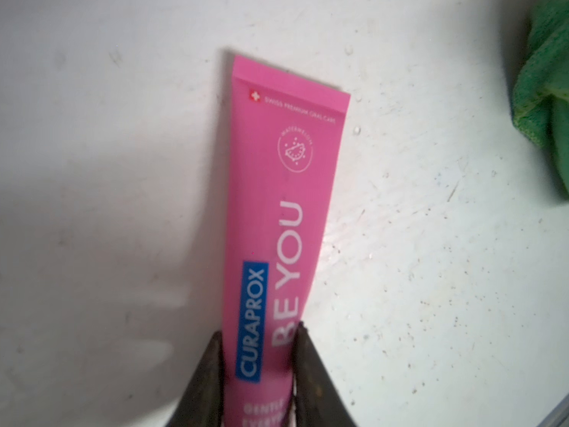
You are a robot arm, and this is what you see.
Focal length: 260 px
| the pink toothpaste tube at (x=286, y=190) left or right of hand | Right |
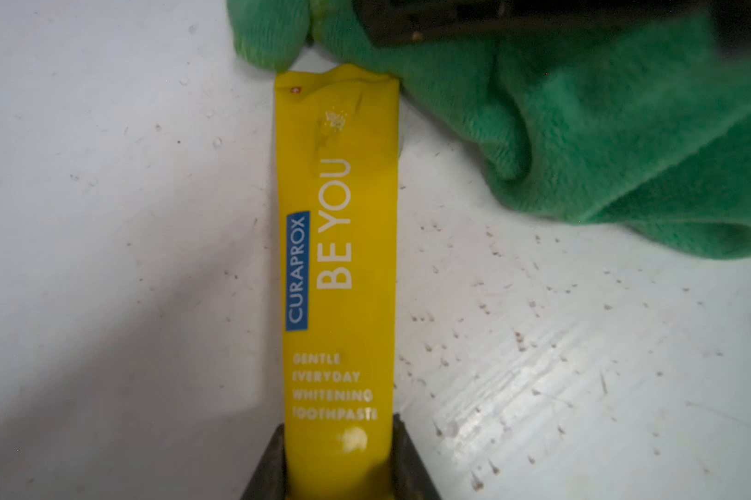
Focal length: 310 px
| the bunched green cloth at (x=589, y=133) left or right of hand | Right |
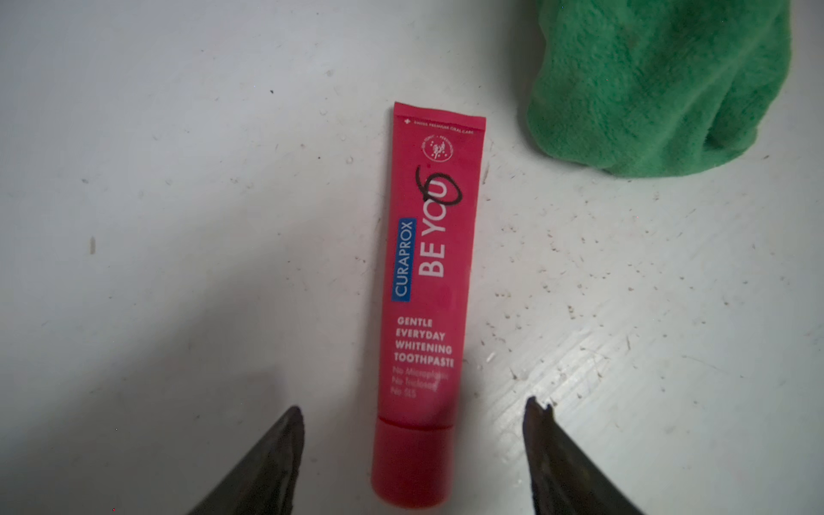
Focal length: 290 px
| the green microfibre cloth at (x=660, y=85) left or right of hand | Right |
